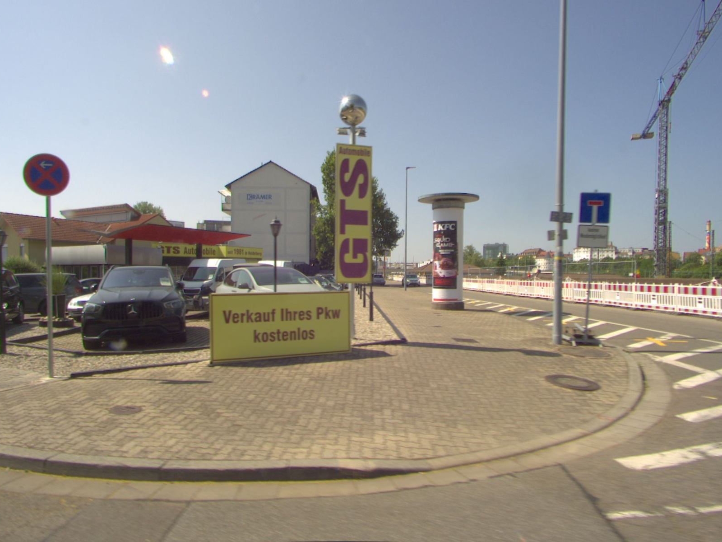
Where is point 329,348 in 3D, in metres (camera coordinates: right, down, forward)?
(-0.55, 1.29, 7.65)

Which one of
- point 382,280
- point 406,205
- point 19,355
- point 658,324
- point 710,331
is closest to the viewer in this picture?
point 19,355

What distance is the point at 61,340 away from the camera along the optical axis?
1001cm

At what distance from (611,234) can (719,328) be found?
259 inches

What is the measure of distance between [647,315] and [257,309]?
50.7 ft

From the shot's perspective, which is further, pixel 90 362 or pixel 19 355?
pixel 19 355

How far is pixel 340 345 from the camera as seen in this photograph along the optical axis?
7.74m

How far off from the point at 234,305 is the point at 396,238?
51.2 metres

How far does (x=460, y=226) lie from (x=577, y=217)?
8437mm

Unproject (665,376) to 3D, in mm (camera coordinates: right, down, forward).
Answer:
(4723, 1580, 7082)

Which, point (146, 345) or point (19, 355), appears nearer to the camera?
point (19, 355)

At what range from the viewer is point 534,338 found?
33.0ft

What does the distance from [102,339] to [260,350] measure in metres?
3.61

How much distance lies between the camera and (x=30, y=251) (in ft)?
120

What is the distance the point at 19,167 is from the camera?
6281 millimetres

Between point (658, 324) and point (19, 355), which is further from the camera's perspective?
point (658, 324)

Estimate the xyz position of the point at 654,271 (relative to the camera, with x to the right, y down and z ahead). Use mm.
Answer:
(40910, 36, 63760)

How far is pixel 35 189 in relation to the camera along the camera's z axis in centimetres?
624

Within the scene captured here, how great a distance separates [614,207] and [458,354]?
4.34 metres

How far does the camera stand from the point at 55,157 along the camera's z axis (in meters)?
6.32

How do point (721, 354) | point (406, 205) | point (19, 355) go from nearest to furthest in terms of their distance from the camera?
point (19, 355)
point (721, 354)
point (406, 205)

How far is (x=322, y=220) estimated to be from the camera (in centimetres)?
5499

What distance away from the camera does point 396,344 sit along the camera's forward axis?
330 inches
